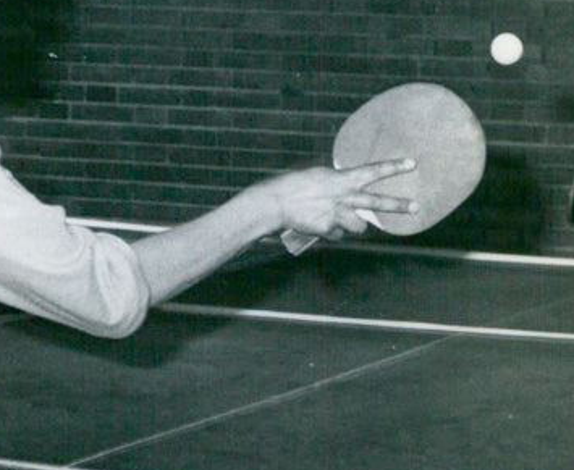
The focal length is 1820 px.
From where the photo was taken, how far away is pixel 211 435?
2.85 meters

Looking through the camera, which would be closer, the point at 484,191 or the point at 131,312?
the point at 131,312

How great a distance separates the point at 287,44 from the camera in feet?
25.0

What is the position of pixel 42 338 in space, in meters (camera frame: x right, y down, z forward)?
(-0.50, 0.21, 3.74)

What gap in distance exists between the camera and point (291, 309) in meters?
4.10

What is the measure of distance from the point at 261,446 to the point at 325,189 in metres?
0.57

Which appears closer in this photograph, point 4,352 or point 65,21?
point 4,352

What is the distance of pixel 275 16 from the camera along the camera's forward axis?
7.62 metres

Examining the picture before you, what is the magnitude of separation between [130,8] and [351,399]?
498 cm

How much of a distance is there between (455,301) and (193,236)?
2.03m

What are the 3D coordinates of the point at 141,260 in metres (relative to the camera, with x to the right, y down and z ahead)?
(-0.18, 0.03, 2.22)

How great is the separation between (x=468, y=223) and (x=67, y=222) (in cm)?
538

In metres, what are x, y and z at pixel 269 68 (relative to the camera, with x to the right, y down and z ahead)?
(-0.07, -0.70, 7.66)

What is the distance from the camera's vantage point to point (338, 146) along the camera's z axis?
293 centimetres

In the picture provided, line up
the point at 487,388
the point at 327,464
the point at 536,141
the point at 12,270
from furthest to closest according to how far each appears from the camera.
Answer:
the point at 536,141, the point at 487,388, the point at 327,464, the point at 12,270

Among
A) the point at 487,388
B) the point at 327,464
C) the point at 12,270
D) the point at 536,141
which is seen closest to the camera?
the point at 12,270

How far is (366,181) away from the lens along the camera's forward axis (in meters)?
2.41

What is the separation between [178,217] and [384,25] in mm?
1247

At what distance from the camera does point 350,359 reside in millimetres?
3518

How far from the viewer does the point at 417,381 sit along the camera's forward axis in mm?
3300

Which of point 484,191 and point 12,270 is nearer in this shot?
point 12,270

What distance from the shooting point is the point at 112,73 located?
8.00 meters

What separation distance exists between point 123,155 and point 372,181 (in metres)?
5.67
